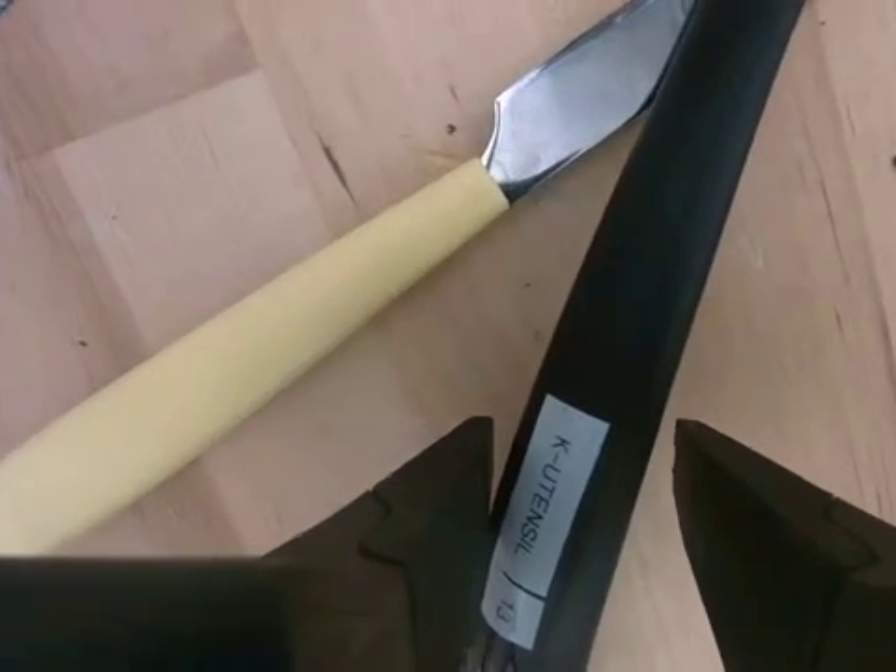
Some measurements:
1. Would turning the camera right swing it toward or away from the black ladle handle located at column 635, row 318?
Toward
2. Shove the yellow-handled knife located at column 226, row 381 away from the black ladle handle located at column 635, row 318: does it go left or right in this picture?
Left
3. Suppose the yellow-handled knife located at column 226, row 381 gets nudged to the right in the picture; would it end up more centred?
Yes
